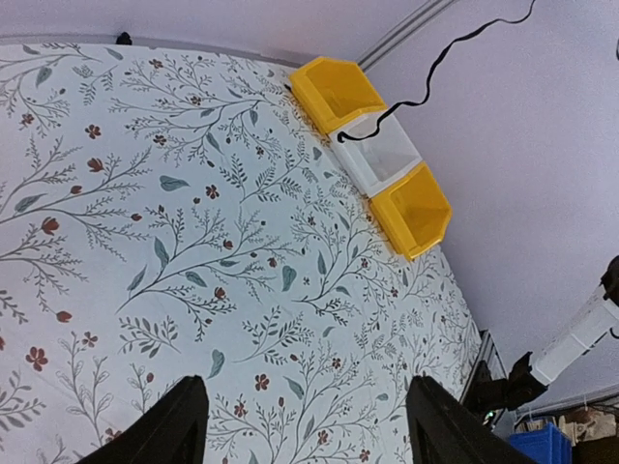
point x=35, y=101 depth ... 23.0 cm
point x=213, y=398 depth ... 24.8 cm
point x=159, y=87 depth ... 34.6 cm
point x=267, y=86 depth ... 49.8 cm
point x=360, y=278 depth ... 45.1 cm
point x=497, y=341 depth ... 70.0 cm
